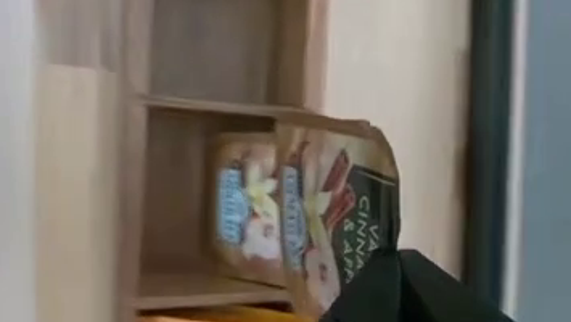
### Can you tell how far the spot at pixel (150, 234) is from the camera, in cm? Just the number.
25

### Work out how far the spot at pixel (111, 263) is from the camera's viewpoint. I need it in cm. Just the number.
25

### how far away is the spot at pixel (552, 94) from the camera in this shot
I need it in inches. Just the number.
56

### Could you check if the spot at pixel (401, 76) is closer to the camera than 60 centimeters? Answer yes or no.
yes

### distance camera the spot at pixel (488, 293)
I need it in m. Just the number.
0.30

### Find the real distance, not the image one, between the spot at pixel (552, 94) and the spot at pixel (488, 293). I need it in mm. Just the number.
1313

